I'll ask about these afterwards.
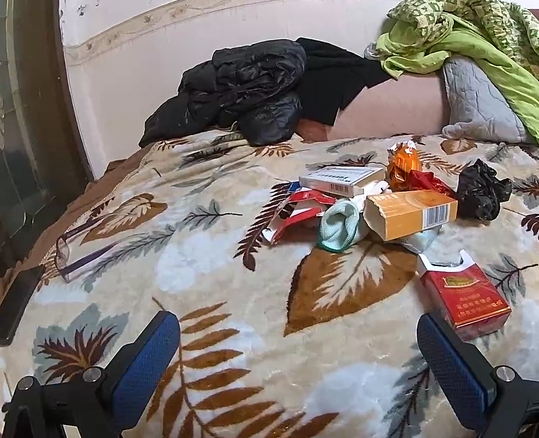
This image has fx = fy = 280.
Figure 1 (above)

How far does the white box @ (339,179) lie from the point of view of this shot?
30.6 centimetres.
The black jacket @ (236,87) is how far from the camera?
71.2 centimetres.
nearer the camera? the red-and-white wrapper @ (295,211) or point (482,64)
The red-and-white wrapper @ (295,211).
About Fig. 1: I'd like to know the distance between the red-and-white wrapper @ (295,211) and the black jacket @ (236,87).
55.5 centimetres.
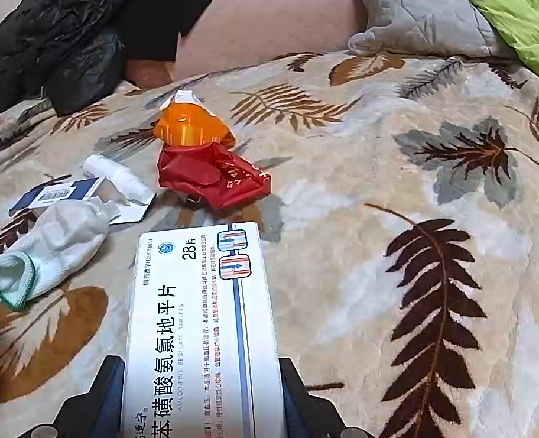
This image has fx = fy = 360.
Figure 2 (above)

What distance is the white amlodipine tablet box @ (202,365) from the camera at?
9.8 centimetres.
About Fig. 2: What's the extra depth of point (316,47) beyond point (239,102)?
18.9 centimetres.
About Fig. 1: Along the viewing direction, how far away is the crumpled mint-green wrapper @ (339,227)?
29.3 centimetres.
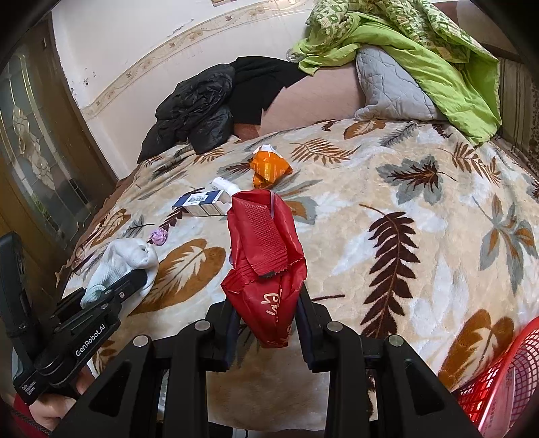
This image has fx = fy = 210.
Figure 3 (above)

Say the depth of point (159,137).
68.2 centimetres.
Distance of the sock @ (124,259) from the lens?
16.1 centimetres.
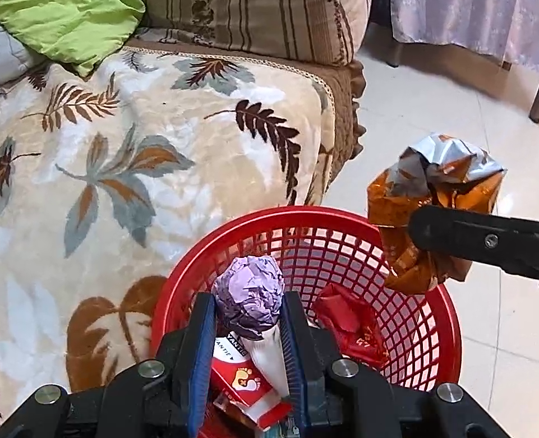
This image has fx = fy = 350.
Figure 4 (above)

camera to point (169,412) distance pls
6.7 centimetres.
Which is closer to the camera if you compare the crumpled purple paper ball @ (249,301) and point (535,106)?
The crumpled purple paper ball @ (249,301).
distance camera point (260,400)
24.8 centimetres.
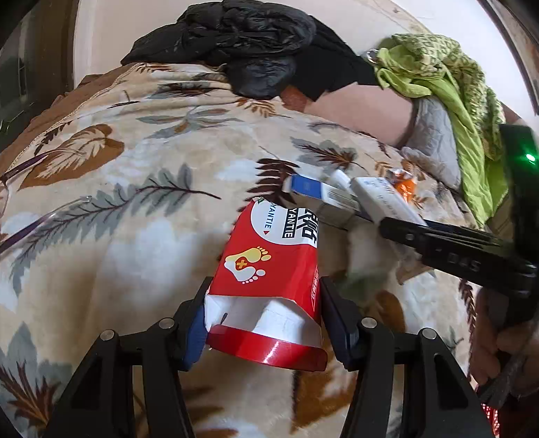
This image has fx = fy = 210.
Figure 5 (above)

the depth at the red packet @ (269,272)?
9.6 centimetres.
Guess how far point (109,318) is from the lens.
10.3 centimetres.
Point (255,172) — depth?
25.9 centimetres.
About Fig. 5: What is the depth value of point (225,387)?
10.3 centimetres.
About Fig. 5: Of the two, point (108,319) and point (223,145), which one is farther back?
Point (223,145).
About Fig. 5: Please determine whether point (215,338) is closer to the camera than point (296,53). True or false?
True.
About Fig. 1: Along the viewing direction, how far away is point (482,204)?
25.8 centimetres.
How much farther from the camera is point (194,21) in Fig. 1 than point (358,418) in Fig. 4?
77.5 centimetres.
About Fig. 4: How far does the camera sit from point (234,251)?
26.8 centimetres.
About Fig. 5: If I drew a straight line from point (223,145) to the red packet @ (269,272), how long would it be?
19.6 centimetres.
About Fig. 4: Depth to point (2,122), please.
39.0 centimetres.
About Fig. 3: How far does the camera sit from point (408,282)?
15.8 centimetres.
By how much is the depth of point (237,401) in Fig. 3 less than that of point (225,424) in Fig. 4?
11.4 centimetres.
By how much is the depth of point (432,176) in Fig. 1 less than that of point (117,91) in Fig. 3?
36.5 centimetres.
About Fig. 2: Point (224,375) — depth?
9.7 centimetres.
